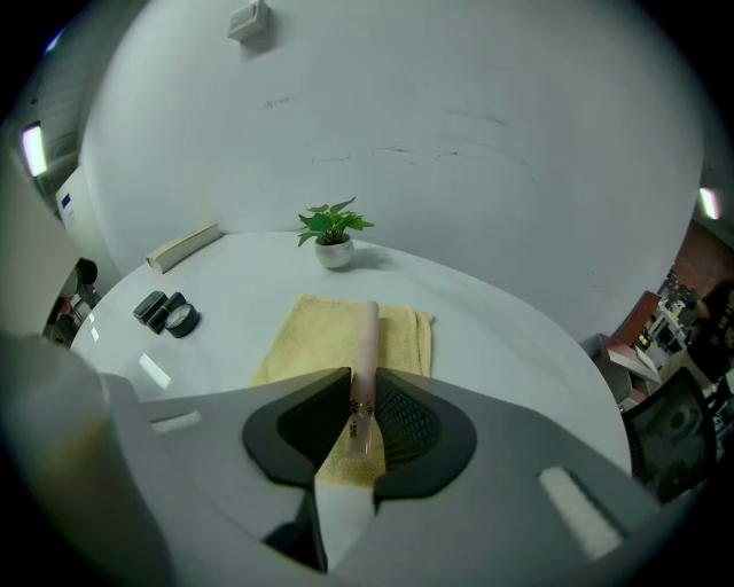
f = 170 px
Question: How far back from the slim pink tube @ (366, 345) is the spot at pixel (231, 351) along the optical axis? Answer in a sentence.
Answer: That's about 0.026 m.

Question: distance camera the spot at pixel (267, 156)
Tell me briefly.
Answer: Roughly 0.319 m from the viewpoint.

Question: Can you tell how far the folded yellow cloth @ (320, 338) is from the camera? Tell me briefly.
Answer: Close to 0.163 m.

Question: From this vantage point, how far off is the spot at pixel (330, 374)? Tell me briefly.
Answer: Around 0.097 m.

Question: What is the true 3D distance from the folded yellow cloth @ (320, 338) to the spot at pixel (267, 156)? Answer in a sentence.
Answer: It's about 0.439 m.

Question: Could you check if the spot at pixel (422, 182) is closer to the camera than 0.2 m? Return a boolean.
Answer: False

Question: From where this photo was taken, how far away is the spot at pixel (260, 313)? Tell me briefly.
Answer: 0.195 m or so.

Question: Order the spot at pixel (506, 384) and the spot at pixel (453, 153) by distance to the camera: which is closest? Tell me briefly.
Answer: the spot at pixel (506, 384)

